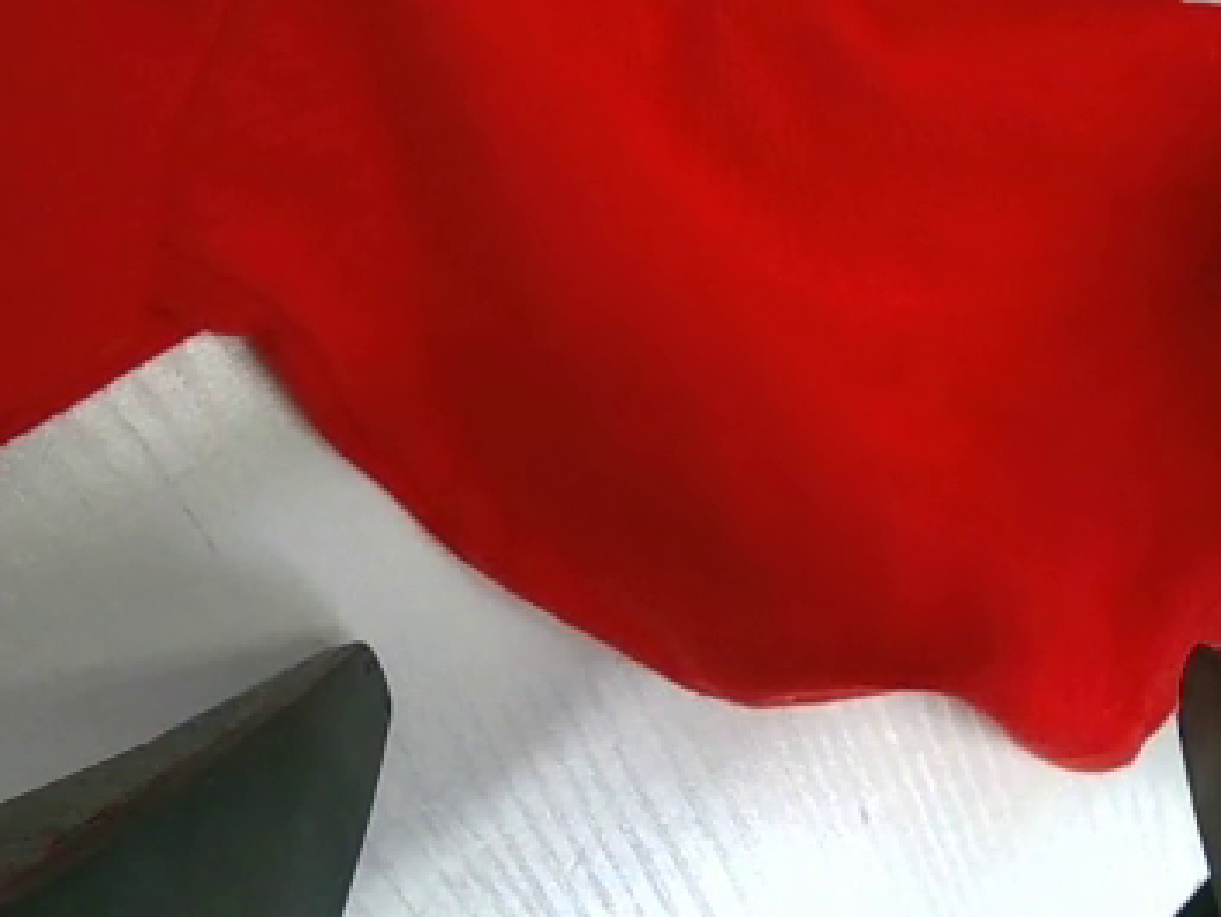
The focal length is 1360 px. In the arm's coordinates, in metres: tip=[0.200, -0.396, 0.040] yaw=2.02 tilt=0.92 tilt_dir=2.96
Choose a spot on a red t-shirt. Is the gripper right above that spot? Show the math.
Red t-shirt: pixel (717, 192)
Where the gripper would land: (679, 641)
Gap right in the image ≈ 0.006 m
Gap up in the image ≈ 0.052 m
Image right, in the arm's axes = (cos(yaw), sin(yaw)) = (cos(2.02), sin(2.02)) = (-0.434, 0.901)
Image up, in the arm's axes = (-sin(yaw), cos(yaw)) = (-0.901, -0.434)
Move = gap right × image right + gap up × image up = 0.006 × (-0.434, 0.901) + 0.052 × (-0.901, -0.434) = (-0.049, -0.017) m
New position = tip + move = (0.200, -0.396) + (-0.049, -0.017) = (0.151, -0.413) m
Length of the move = √((-0.049)² + (-0.017)²) = 0.052 m
Lined up (within 0.02 m)? 0.052 ≥ 0.02, so no
